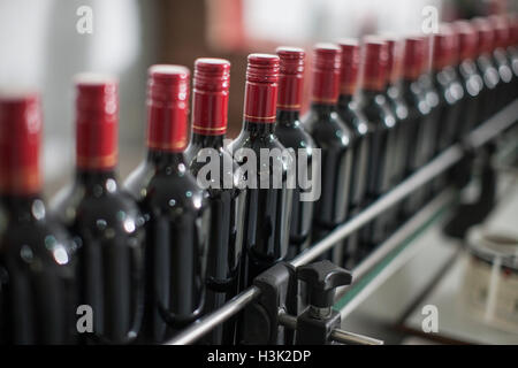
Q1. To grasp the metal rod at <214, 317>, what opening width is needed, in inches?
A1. 0.4in

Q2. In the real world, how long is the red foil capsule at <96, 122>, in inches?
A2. 2.5in

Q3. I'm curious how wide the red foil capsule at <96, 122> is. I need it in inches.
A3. 1.1in

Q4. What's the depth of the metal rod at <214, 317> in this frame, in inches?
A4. 26.5in

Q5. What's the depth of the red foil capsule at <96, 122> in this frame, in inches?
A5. 23.9in

